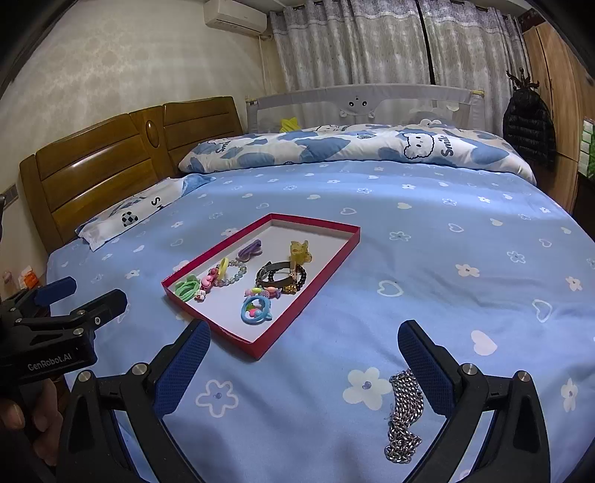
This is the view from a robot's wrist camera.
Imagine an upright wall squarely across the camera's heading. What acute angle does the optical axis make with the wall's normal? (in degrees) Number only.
28
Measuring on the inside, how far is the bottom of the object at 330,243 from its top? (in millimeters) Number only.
24
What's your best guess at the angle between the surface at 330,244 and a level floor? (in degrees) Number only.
3
